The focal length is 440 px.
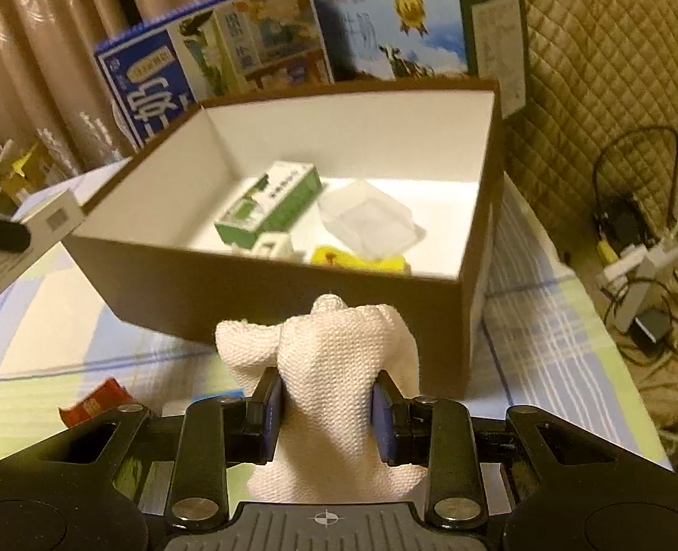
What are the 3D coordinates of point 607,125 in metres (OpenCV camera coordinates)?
(0.458, -0.254, 0.634)

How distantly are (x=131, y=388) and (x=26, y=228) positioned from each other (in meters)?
0.190

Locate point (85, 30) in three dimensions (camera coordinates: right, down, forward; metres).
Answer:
(-0.886, -0.866, 1.222)

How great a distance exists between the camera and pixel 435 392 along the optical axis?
0.938ft

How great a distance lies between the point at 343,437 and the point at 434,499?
71 millimetres

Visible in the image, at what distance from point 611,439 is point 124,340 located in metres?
0.417

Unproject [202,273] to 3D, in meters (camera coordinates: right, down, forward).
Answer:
(-0.087, -0.001, 0.279)

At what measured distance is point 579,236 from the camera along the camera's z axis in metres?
0.753

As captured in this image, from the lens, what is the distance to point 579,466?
0.207 ft

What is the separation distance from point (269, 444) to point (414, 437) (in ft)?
0.110

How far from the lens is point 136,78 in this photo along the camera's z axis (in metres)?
0.462

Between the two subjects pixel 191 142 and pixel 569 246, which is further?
pixel 569 246

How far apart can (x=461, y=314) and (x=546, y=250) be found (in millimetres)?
190

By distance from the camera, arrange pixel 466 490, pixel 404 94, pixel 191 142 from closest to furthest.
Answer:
pixel 466 490 → pixel 404 94 → pixel 191 142

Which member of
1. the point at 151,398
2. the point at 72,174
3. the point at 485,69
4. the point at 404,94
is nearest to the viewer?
the point at 151,398

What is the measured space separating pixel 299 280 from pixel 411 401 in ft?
0.480

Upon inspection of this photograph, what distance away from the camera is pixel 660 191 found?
0.695 metres

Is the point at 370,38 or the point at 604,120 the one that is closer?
the point at 370,38

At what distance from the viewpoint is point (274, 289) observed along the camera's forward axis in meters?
0.261

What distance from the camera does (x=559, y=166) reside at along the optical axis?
26.94 inches

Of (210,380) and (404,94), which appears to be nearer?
(210,380)

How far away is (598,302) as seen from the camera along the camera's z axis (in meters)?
0.670

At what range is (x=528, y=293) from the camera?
1.101ft
